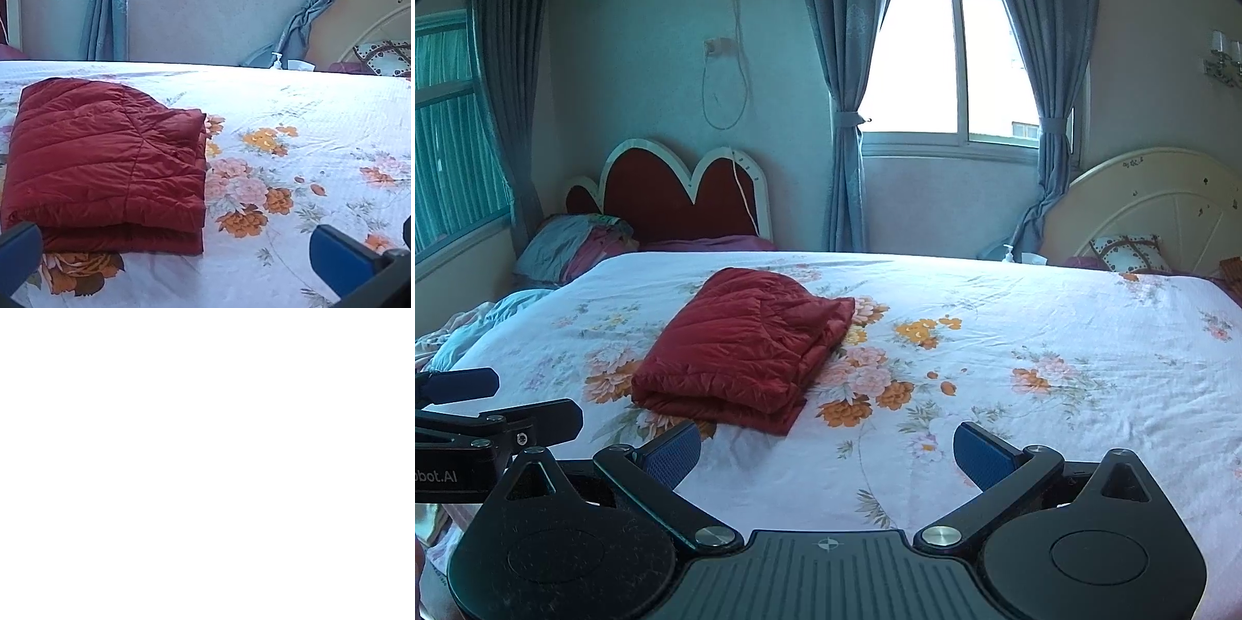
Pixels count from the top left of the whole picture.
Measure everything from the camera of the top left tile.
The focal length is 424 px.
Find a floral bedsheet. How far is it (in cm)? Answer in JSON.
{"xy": [382, 141], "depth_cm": 75.9}
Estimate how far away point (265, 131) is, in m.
0.753
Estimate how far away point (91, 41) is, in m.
1.677
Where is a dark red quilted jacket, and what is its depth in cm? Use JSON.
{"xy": [108, 169], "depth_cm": 44.5}
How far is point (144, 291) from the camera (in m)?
0.358
